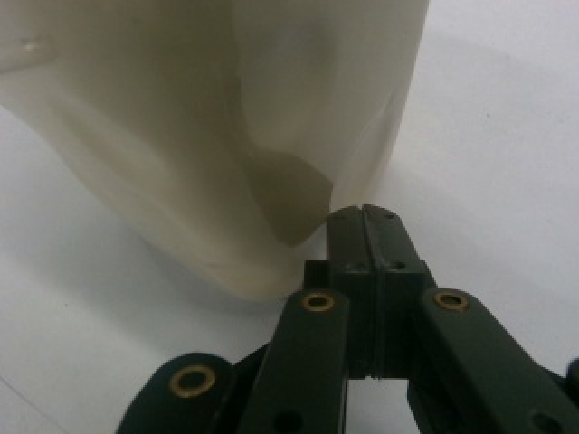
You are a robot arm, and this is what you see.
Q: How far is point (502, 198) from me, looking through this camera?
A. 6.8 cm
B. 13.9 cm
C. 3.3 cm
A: B. 13.9 cm
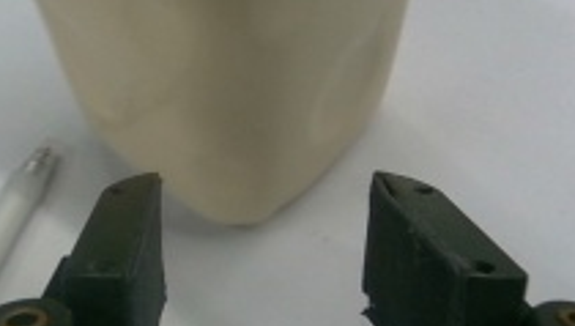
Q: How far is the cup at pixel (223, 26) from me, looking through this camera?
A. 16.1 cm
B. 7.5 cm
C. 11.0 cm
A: C. 11.0 cm
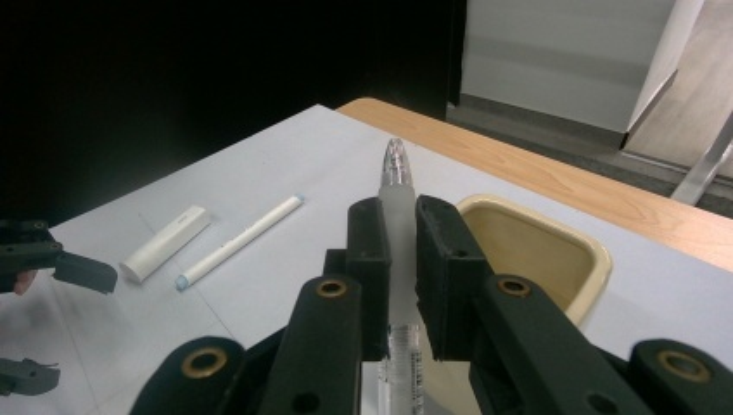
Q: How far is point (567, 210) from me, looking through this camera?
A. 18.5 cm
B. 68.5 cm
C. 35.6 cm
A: C. 35.6 cm
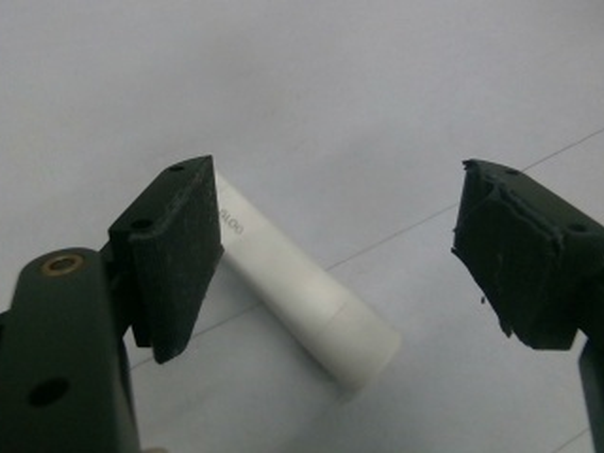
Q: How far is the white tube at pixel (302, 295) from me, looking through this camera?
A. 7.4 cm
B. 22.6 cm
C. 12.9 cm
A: C. 12.9 cm
